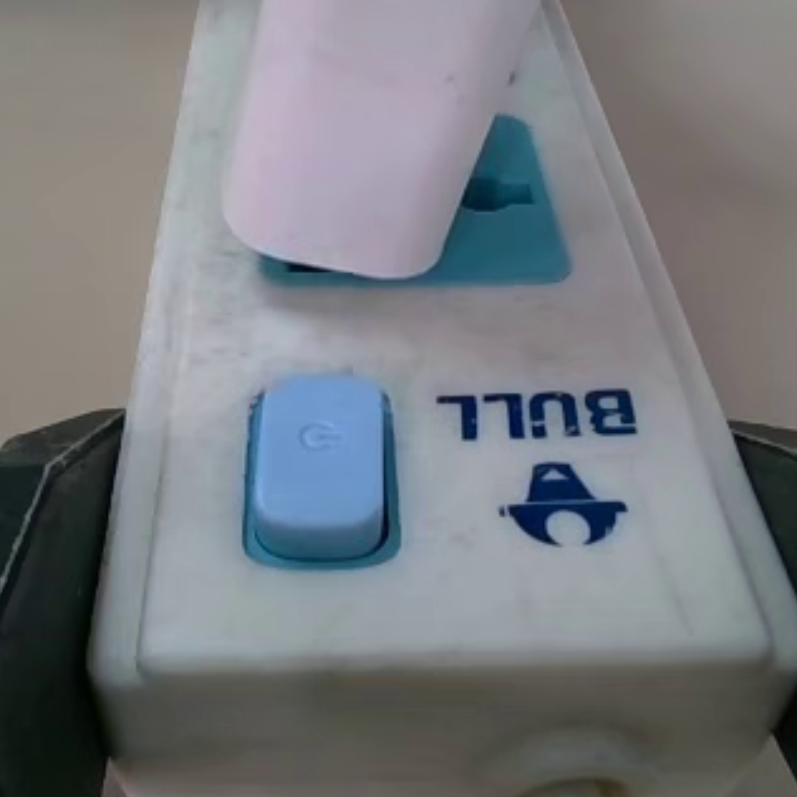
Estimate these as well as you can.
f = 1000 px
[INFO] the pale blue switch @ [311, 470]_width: 0.5 in.
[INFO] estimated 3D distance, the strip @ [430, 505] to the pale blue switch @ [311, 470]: 0.4 in.
